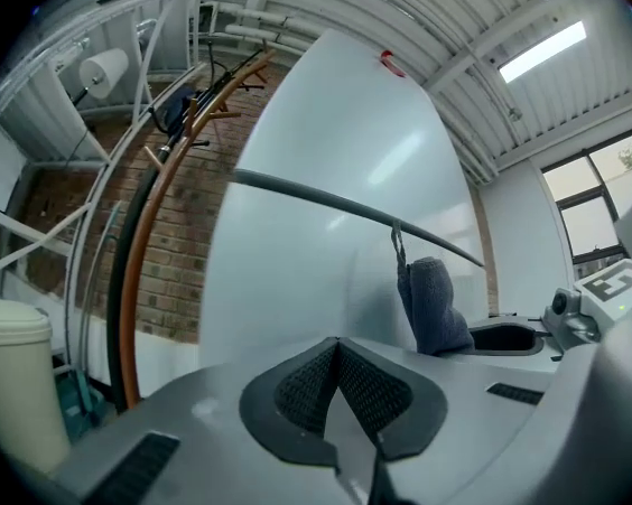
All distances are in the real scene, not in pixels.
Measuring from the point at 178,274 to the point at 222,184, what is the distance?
44.2 cm

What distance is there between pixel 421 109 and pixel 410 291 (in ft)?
1.995

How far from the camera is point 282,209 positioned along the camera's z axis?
13.7 centimetres

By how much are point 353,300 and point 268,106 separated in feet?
0.736

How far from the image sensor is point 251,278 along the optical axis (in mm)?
120

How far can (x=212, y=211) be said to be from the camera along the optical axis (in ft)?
2.269

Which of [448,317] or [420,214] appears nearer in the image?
[448,317]

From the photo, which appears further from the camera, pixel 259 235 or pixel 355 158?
pixel 355 158

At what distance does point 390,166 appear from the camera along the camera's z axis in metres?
0.205

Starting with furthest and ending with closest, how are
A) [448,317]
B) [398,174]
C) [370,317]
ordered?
1. [398,174]
2. [370,317]
3. [448,317]

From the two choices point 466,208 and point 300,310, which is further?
point 466,208

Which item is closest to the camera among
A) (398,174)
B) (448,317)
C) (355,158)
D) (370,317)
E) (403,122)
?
(448,317)

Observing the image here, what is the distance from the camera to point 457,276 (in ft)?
0.735

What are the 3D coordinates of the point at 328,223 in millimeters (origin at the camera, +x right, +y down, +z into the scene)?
(11, -26, 149)

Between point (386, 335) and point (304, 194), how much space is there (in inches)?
6.10

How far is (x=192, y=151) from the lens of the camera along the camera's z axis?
703 millimetres

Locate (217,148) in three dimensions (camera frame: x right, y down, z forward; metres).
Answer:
(-0.516, -0.536, 0.754)

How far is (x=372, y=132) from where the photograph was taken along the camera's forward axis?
21.3 centimetres

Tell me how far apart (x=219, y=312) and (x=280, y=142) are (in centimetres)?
15.8

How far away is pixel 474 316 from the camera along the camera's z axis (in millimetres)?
239

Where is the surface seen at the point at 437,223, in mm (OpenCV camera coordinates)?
(185, -46, 220)

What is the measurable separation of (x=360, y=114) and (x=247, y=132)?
2.938 feet

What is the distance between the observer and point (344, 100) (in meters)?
0.213
